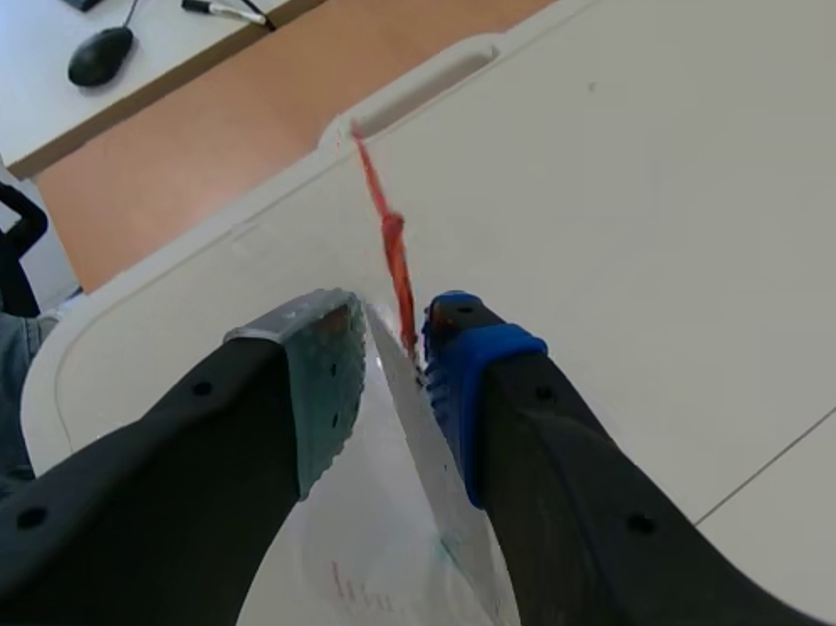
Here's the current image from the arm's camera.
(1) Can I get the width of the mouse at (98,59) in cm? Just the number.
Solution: 5.7
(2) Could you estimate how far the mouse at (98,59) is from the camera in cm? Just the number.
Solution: 80.5
